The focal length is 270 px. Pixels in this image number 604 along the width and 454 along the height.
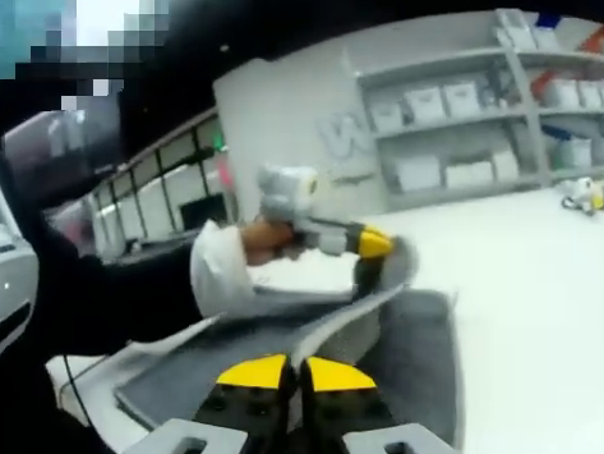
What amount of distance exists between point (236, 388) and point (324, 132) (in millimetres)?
3008

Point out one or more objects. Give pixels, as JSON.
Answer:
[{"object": "table", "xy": [552, 339]}]

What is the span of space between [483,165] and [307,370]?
2622 mm

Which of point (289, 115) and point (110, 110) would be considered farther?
point (289, 115)

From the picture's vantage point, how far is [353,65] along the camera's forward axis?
258.6 centimetres

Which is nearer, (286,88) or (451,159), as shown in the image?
(451,159)

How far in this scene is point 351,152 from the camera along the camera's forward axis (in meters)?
2.81

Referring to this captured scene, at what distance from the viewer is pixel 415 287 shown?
0.42 meters

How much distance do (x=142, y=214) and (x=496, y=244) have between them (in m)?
5.42

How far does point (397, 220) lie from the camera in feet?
3.28

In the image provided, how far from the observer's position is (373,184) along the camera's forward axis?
109.84 inches

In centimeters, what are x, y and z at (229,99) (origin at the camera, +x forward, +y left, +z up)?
(296.5, 86.8, 156.8)

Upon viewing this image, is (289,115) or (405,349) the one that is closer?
(405,349)

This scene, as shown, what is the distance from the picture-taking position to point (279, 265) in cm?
75.4

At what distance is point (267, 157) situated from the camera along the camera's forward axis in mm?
3011

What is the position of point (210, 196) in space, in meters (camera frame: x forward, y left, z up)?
(3.345, 1.181, 0.401)

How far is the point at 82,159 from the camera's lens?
0.70 m

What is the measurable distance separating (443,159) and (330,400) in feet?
9.51
